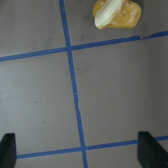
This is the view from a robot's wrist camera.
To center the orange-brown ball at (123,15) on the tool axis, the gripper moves 10.0 cm to the right and 12.7 cm up.
